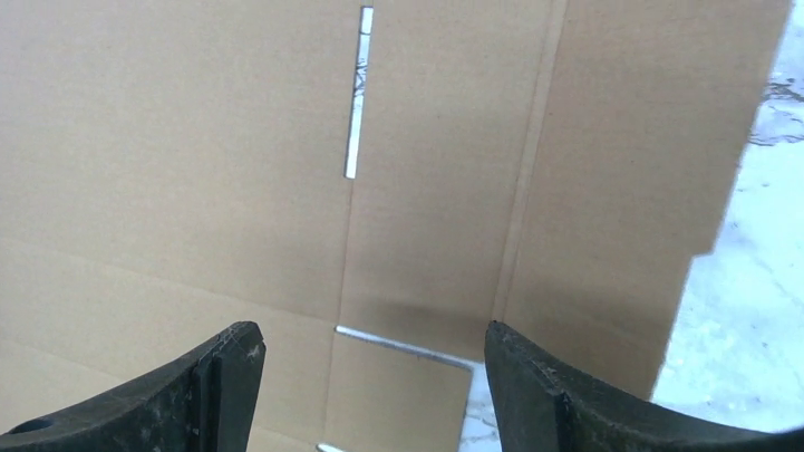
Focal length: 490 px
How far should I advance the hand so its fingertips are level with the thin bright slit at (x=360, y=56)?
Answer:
9.0 centimetres
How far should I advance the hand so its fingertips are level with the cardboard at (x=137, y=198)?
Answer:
8.6 centimetres
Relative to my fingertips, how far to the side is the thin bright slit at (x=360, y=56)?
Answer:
left: 0.5 centimetres
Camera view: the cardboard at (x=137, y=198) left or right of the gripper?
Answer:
left
